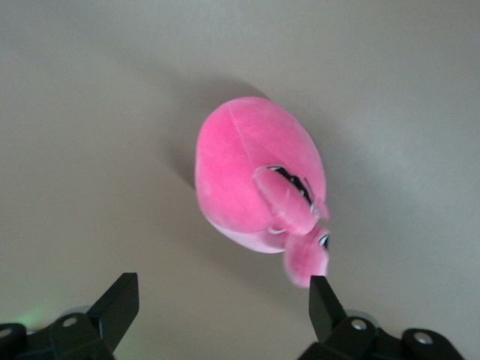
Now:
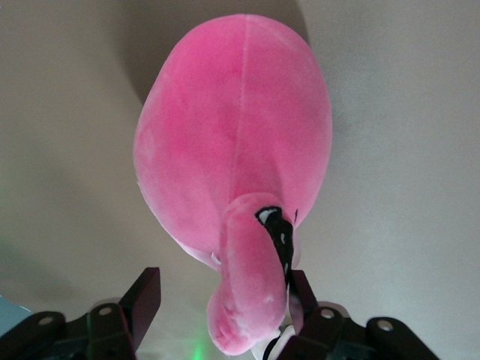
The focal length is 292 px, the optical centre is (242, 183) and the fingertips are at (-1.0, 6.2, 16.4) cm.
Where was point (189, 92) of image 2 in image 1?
[214, 146]
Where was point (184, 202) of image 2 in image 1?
[237, 202]
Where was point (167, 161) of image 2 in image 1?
[219, 185]
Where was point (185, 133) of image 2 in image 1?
[221, 166]
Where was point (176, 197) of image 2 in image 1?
[232, 202]
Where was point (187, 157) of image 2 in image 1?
[228, 176]
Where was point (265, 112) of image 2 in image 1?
[255, 134]
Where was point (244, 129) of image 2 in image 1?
[248, 146]
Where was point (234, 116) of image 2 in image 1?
[240, 143]
